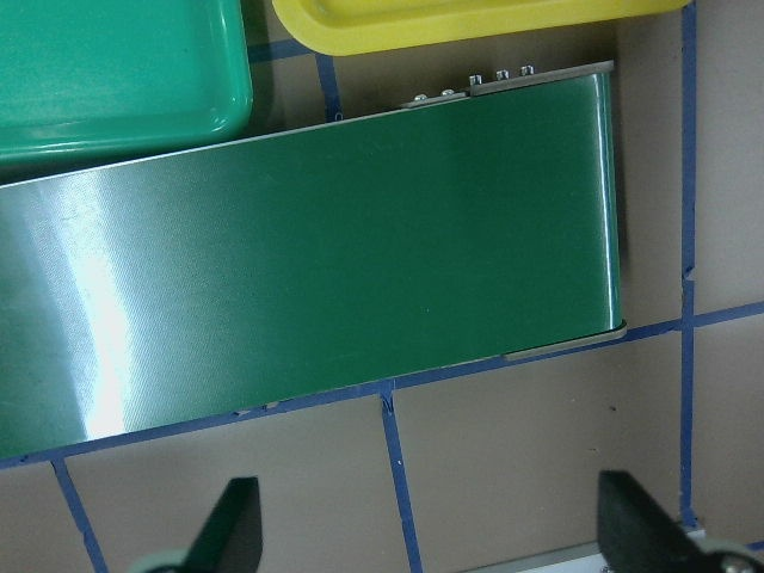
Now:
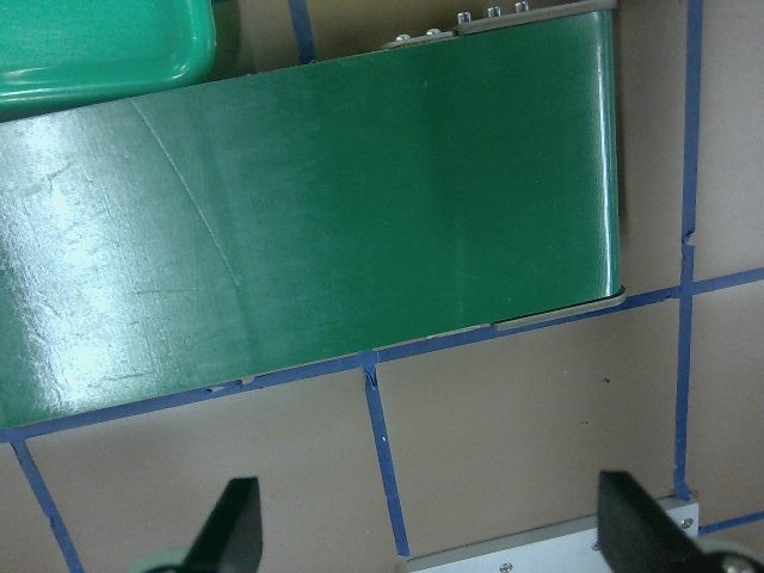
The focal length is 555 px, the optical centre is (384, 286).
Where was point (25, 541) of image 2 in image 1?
[59, 556]
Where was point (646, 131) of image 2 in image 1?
[646, 175]
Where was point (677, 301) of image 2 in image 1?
[679, 333]
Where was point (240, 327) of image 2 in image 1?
[269, 356]
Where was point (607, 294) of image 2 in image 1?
[609, 328]
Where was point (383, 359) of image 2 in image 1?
[400, 386]
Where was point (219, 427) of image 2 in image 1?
[244, 449]
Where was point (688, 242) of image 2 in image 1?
[688, 278]
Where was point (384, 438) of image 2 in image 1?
[400, 462]
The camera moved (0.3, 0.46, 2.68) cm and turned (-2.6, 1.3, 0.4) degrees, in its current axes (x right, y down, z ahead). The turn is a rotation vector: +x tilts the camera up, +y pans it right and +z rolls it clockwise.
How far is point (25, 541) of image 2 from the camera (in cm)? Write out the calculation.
In image 1: (59, 556)
Lens distortion: small
Without the rotation = (59, 556) rotated by (2.6, -1.3, -0.4) degrees = (51, 531)
Disparity in x = 51 − 25 = 26 px
Pixels from centre = 51 − 384 = -333 px
Depth = (focal length × move right − pixels from centre × move ahead) / disparity = (555 × 0.3 − (-333) × 2.68) / 26 = (166.5 − (-892.44)) / 26 = 1058.94 / 26 = 40.7 cm
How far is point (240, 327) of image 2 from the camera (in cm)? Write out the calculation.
In image 1: (269, 356)
Lens distortion: small
Without the rotation = (269, 356) rotated by (2.6, -1.3, -0.4) degrees = (257, 332)
Disparity in x = 257 − 240 = 17 px
Pixels from centre = 257 − 384 = -127 px
Depth = (focal length × move right − pixels from centre × move ahead) / disparity = (555 × 0.3 − (-127) × 2.68) / 17 = (166.5 − (-340.36)) / 17 = 506.86 / 17 = 29.8 cm
